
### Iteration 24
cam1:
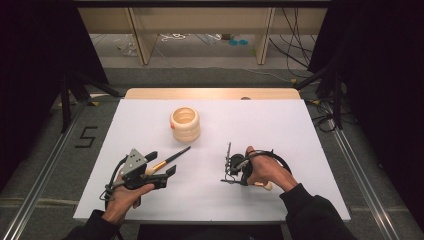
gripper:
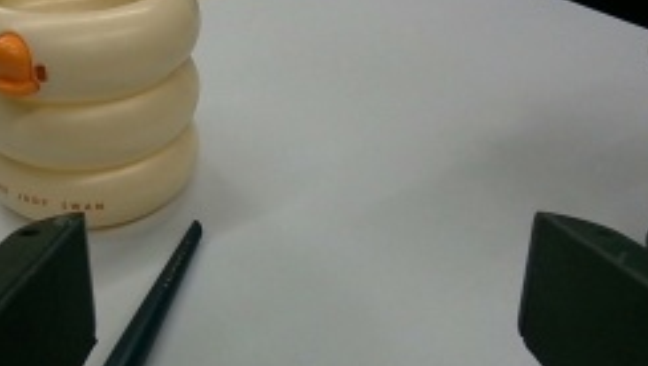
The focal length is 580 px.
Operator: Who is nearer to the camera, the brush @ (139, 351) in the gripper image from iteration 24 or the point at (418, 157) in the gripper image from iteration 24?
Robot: From the camera's viewpoint, the closer of the brush @ (139, 351) in the gripper image from iteration 24 and the point at (418, 157) in the gripper image from iteration 24 is the brush @ (139, 351) in the gripper image from iteration 24.
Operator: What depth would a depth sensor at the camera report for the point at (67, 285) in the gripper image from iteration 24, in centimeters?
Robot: The image puts the point at (67, 285) in the gripper image from iteration 24 at a depth of 8.0 cm.

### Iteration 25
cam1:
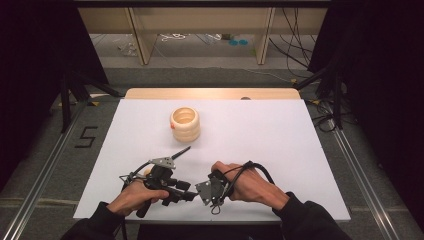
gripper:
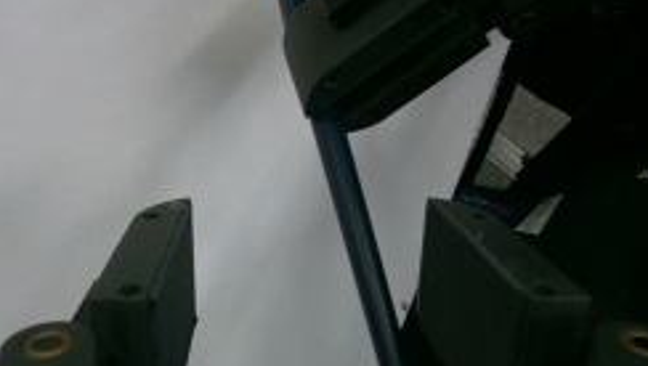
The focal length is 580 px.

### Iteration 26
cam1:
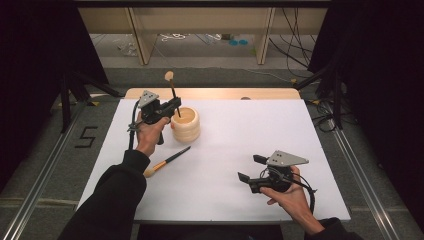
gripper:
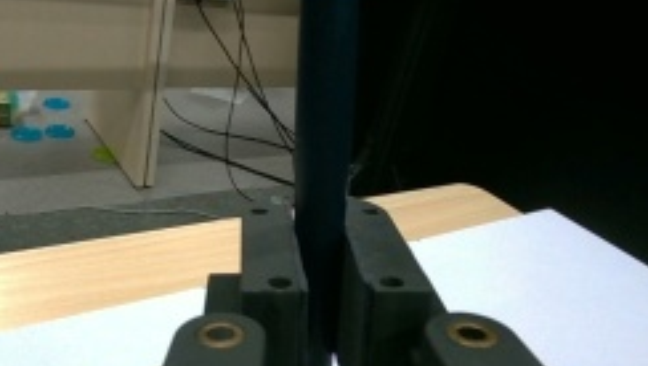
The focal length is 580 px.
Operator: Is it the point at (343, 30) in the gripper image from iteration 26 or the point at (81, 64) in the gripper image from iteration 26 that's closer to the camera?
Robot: Of the point at (343, 30) in the gripper image from iteration 26 and the point at (81, 64) in the gripper image from iteration 26, the one in front from the camera's view is the point at (343, 30) in the gripper image from iteration 26.
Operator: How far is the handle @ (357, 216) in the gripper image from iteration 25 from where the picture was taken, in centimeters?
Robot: Along the camera's viewing axis, the handle @ (357, 216) in the gripper image from iteration 25 is 12.7 cm out.
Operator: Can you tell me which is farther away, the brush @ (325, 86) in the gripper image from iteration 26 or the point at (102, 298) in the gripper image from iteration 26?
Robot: Between the brush @ (325, 86) in the gripper image from iteration 26 and the point at (102, 298) in the gripper image from iteration 26, the object deeper in the scene is the point at (102, 298) in the gripper image from iteration 26.
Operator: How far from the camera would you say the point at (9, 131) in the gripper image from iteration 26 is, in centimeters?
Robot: The camera depth at the point at (9, 131) in the gripper image from iteration 26 is 179.1 cm.
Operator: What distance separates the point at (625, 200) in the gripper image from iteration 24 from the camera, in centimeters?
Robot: In camera coordinates, the point at (625, 200) in the gripper image from iteration 24 has a depth of 30.1 cm.
